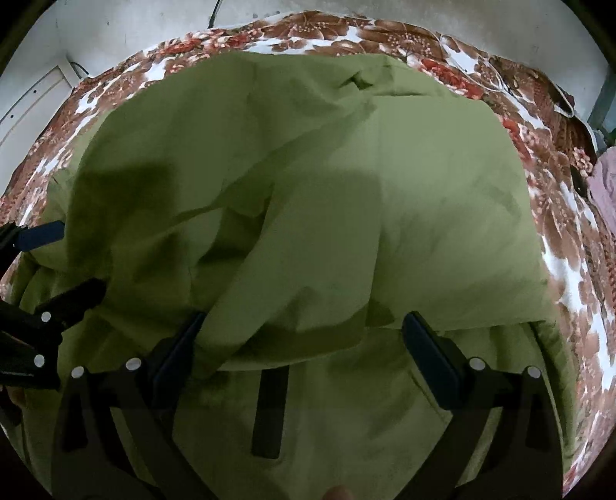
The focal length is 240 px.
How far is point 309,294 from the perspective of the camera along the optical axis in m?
0.112

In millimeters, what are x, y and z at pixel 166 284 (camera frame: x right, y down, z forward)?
(-78, 20, 115)

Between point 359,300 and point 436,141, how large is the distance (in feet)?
0.594

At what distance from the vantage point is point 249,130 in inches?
6.42

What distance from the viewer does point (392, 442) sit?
3.54 inches

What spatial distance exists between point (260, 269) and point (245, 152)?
0.102m

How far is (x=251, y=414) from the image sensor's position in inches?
4.03

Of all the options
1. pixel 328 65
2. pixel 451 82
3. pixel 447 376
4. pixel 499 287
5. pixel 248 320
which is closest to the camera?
pixel 447 376

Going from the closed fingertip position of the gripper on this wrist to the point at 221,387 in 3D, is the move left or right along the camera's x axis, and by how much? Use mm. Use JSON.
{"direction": "left", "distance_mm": 49}

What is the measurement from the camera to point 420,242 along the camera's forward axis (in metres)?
0.147

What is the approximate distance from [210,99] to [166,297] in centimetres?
15.5

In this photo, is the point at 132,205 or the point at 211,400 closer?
the point at 211,400

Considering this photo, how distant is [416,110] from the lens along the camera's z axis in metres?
0.205

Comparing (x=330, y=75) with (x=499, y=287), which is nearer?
(x=499, y=287)

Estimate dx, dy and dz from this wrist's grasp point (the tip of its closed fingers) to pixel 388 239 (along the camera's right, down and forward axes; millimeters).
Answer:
(52, -43, 20)

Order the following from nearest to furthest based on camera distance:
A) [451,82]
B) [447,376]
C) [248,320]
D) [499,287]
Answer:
[447,376] → [248,320] → [499,287] → [451,82]

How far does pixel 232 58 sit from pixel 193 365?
23.5 cm

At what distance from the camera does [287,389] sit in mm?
110

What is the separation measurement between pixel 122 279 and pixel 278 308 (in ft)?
0.321

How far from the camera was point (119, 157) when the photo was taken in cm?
12.9

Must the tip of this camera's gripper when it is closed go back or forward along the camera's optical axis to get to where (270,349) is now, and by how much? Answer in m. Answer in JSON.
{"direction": "back", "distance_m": 0.021}

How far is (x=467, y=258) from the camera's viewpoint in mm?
141

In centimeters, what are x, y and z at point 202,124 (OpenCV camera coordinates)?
(-8.2, -9.8, 15.4)

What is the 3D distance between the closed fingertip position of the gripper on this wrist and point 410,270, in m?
0.069

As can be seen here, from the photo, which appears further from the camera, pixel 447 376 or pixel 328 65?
pixel 328 65

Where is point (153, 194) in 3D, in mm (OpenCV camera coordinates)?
(-112, -40, 145)

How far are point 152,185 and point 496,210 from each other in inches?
11.12
